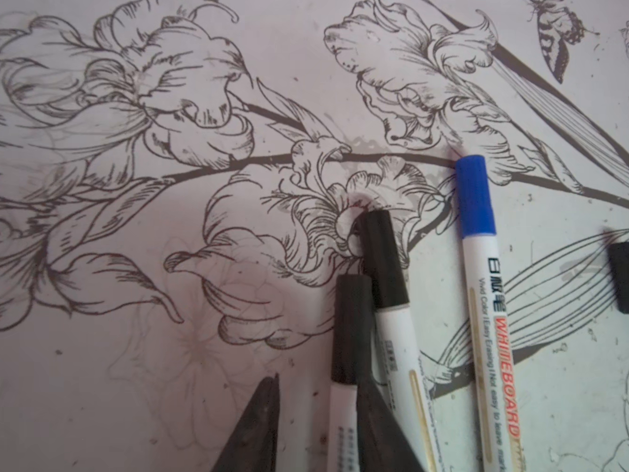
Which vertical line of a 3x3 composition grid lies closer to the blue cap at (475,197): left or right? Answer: Right
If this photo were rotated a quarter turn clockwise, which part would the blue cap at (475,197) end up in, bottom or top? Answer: Bottom
